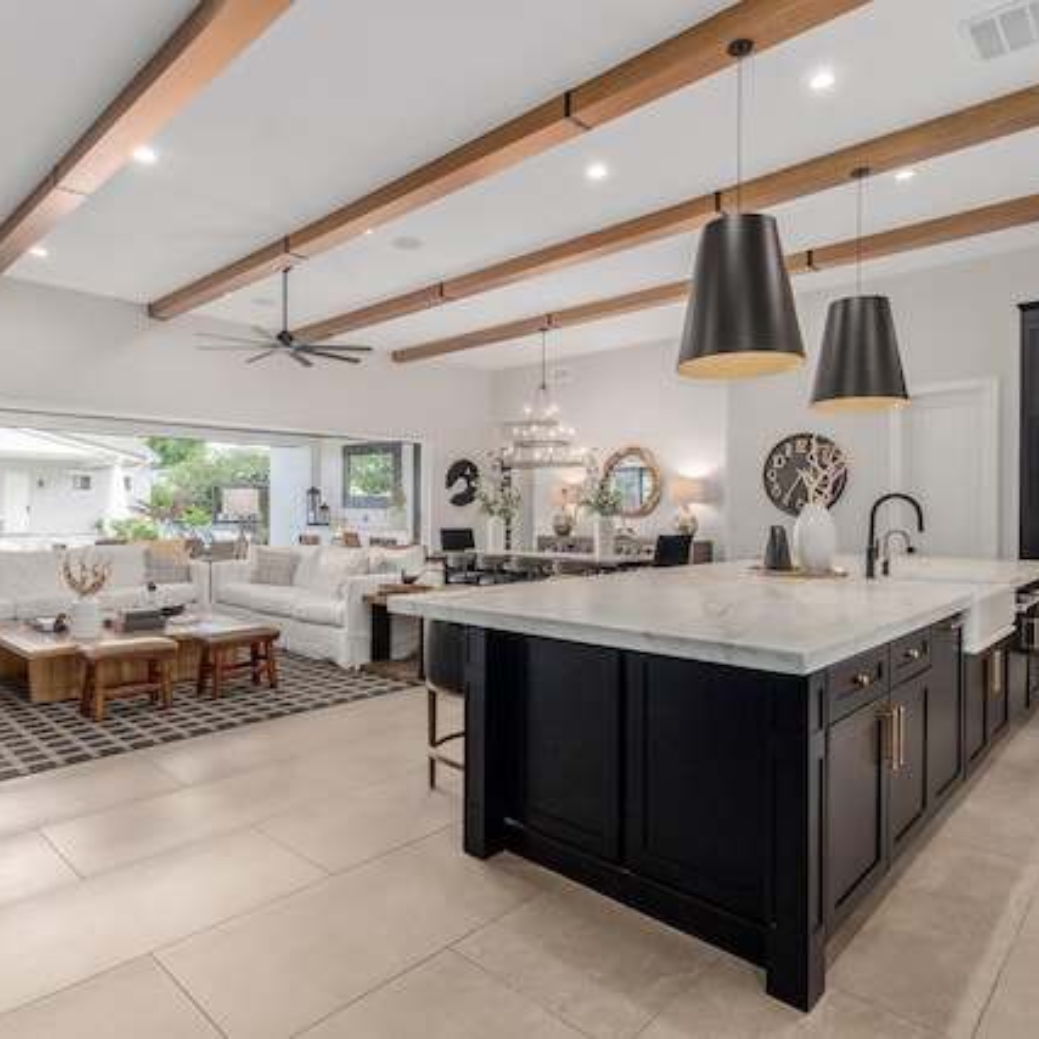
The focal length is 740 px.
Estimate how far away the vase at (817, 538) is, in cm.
354.7
